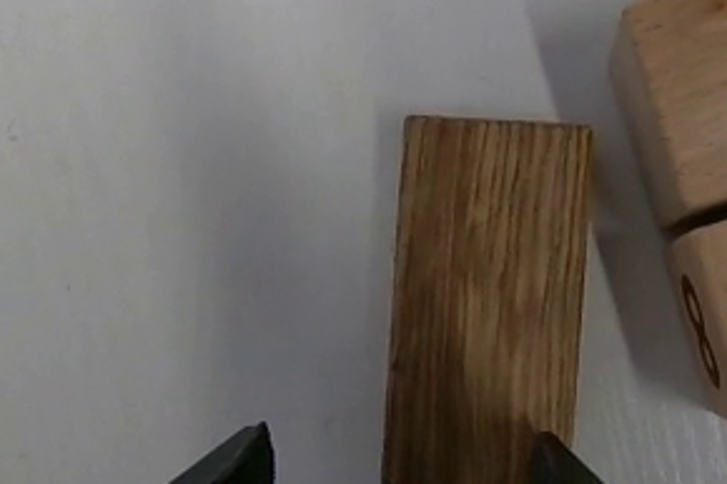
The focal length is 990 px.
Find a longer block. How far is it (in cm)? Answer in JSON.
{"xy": [492, 249], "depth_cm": 15.1}
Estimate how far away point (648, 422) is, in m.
0.16
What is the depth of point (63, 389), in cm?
17.1
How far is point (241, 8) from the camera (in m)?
0.17
